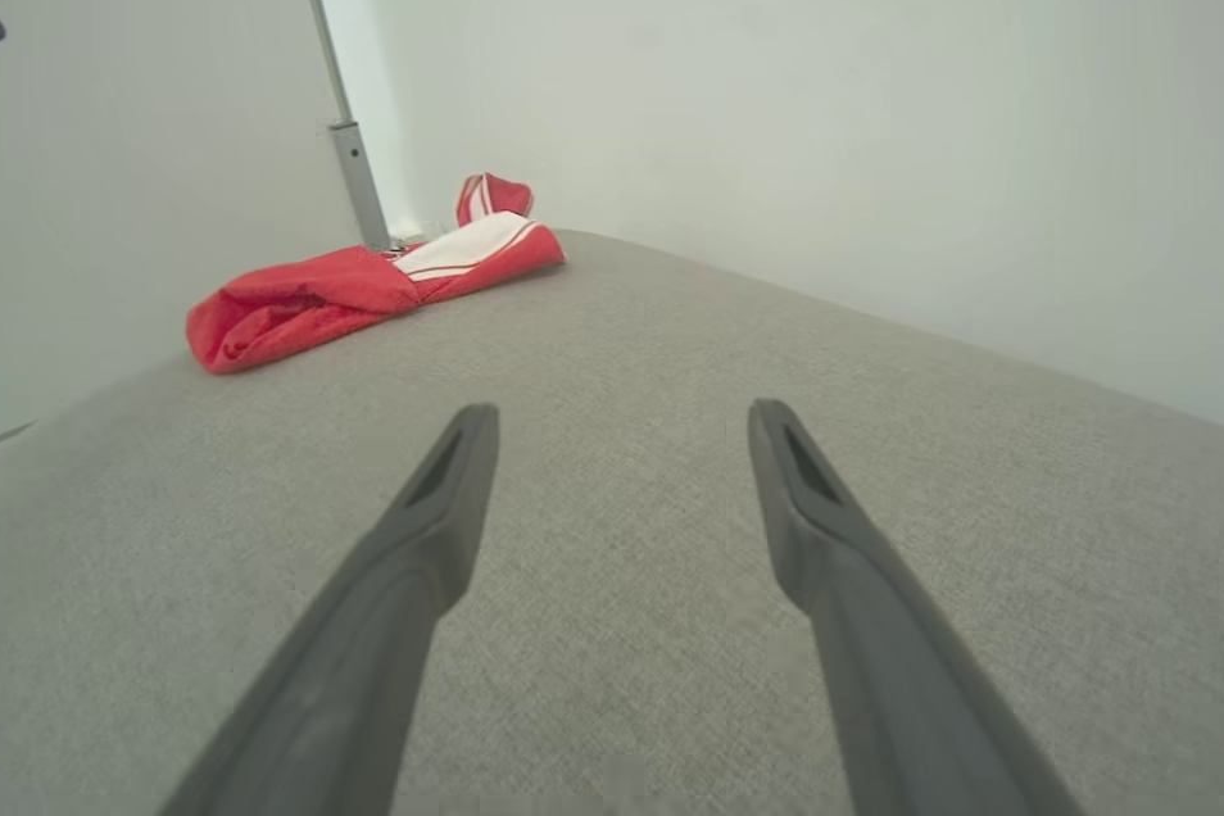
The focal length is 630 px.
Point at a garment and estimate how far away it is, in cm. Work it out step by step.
Pixel: (361, 285)
Edge pixels: (187, 331), (527, 217)
Size in pixels = √((527 − 187)² + (331 − 217)²) = 359 px
Actual size ≈ 24.9 cm
Depth = focal length × actual size / size in pixels = 630 × 24.9 / 359 = 43.7 cm
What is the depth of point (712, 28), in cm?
59.7
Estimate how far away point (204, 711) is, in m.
0.214
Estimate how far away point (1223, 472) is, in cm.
26.9
